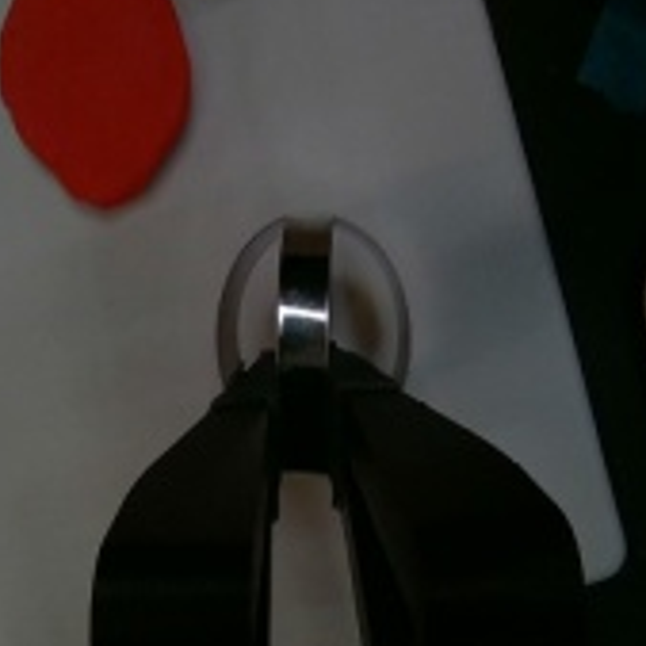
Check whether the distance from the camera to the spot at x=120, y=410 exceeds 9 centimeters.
yes
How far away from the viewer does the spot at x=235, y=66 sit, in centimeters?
approximately 20.4 centimeters
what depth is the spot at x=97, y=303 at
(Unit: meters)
approximately 0.211 meters
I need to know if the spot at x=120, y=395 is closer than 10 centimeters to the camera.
no
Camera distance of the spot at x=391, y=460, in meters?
approximately 0.091 meters
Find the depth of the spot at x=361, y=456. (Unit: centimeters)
approximately 10.1 centimeters
